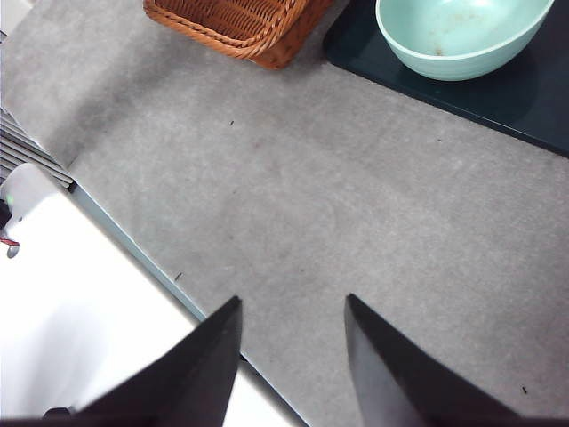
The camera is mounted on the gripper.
**Question:** After spinning the image a full circle, would the mint-green bowl at [445, 39] lie left or right of centre?
**Answer:** right

**Question:** Does a rightward nudge carry the black rectangular plate at [520, 100] toward the centre or away from the centre of the image?
**Answer:** away from the centre

**Question:** Starting from the middle of the photo, should the arm slide right or left to touch the mint-green bowl at [445, 39]?
**Answer:** right

